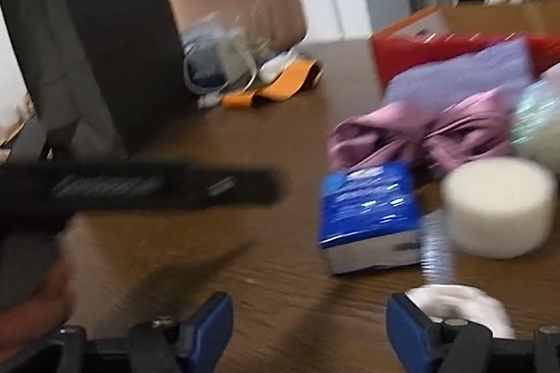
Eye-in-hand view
Would you mind estimating how wide the box near (368, 227) is?
~5.5 cm
ok so the purple satin bow and the box near (368, 227), which one is further away from the camera in this shot
The purple satin bow
Give me the direct distance from the purple satin bow near (472, 129) to the box near (368, 227).
~10.2 cm
